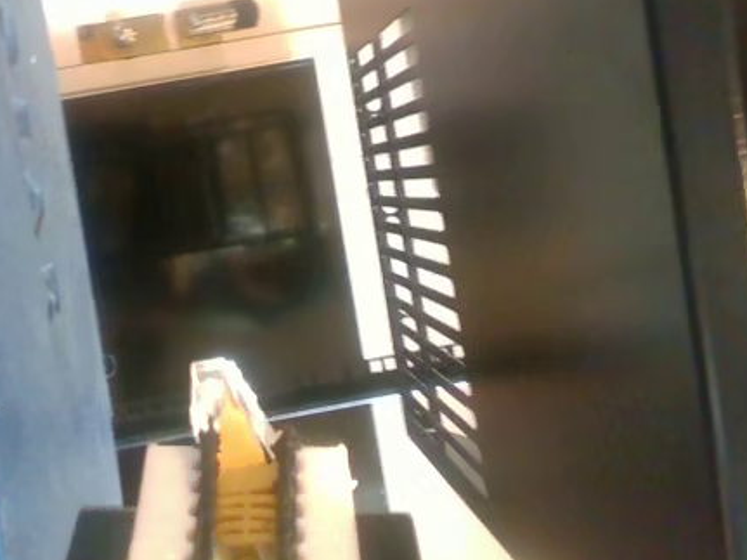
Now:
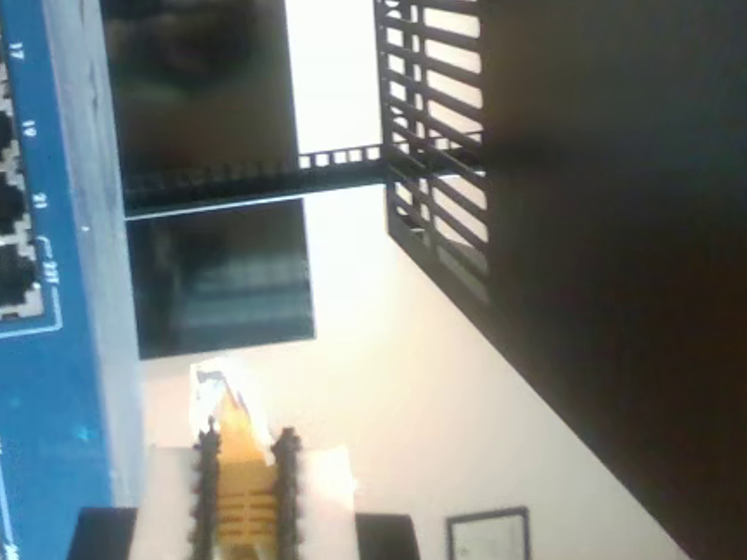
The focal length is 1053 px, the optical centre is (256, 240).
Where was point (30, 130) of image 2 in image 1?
out of view
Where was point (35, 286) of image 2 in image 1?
out of view
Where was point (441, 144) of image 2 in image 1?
[438, 338]
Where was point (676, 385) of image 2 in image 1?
[634, 556]
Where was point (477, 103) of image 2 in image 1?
[457, 293]
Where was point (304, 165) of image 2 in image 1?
[345, 376]
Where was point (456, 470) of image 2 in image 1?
out of view
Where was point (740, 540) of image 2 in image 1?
out of view
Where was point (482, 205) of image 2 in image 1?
[475, 394]
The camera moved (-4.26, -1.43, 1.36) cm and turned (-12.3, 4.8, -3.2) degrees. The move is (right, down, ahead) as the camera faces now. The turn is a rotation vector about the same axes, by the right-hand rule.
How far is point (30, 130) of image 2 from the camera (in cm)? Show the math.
In image 1: out of view, so can't triangulate
Depth ~ 19.4 cm
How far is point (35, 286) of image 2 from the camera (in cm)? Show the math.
In image 1: out of view, so can't triangulate
Depth ~ 20.2 cm
